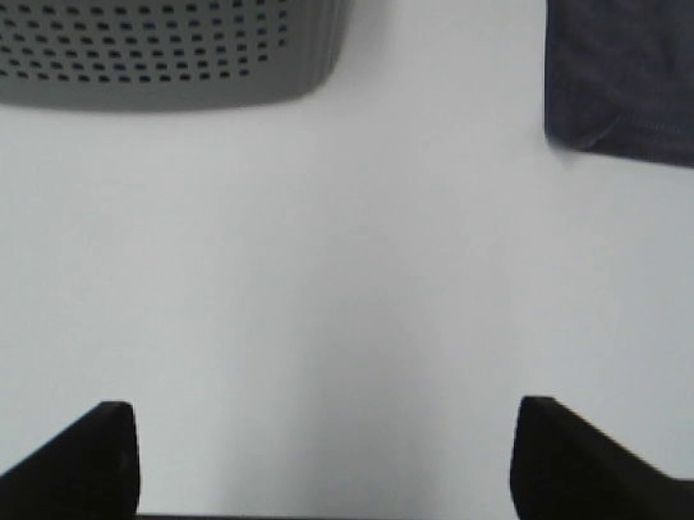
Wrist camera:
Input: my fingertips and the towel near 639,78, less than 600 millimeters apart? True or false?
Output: True
